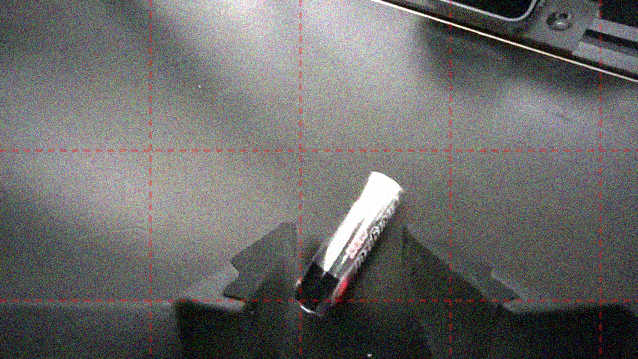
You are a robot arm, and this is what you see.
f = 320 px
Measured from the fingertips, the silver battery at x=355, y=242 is 0.008 meters away.
